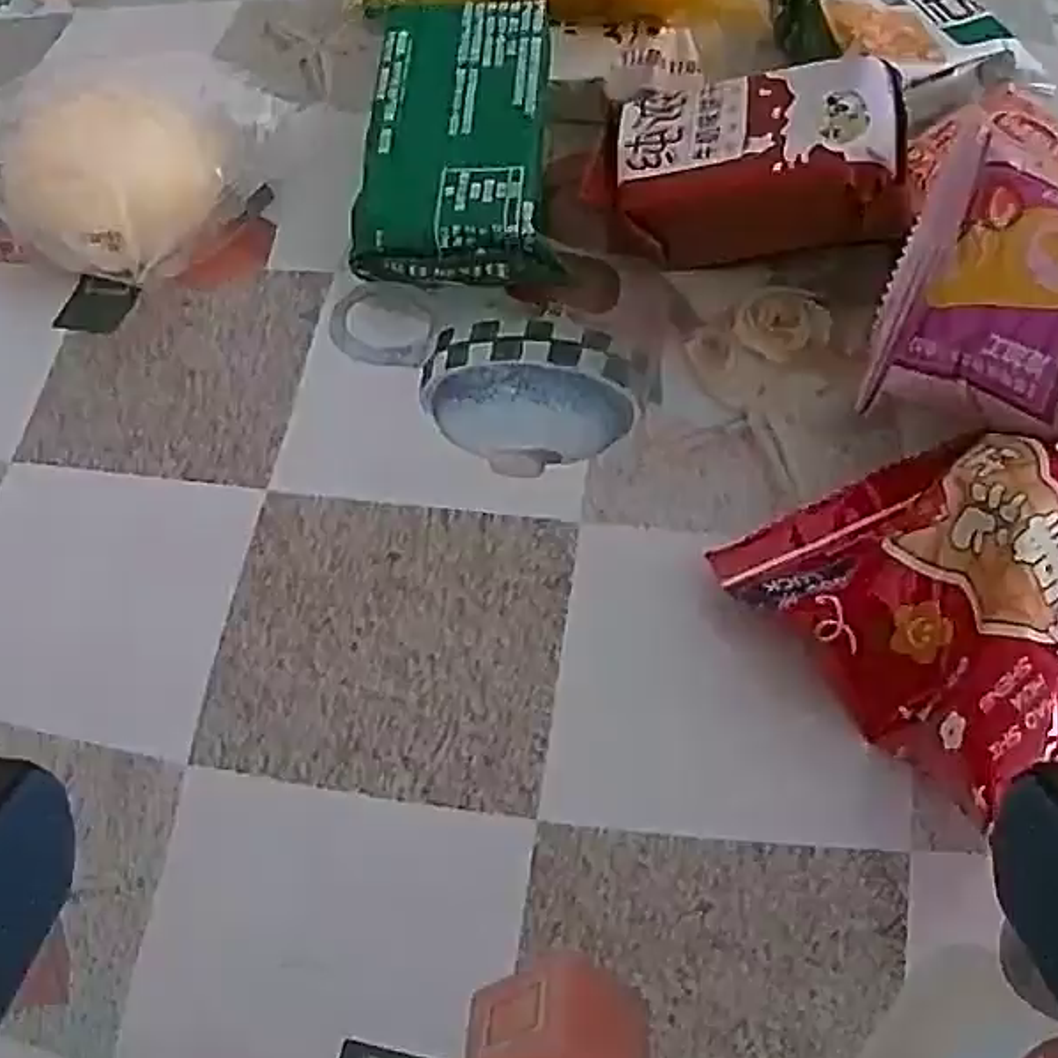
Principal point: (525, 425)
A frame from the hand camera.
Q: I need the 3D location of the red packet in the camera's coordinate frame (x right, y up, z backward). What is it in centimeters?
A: (7.4, -2.5, -16.0)
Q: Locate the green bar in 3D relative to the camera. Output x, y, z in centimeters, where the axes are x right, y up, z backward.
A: (-1.7, 7.4, -24.3)
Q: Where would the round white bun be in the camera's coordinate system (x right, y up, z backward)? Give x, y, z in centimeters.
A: (-10.0, 6.7, -24.0)
